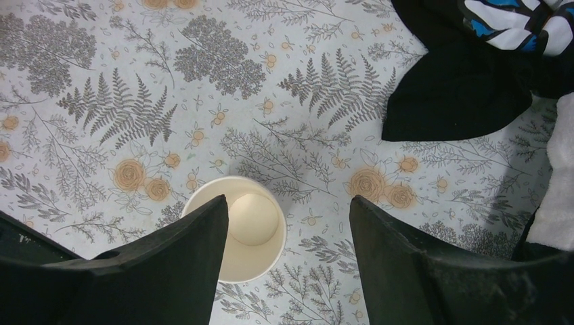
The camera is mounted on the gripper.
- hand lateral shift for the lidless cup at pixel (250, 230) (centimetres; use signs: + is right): -5
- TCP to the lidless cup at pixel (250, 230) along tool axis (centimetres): 8
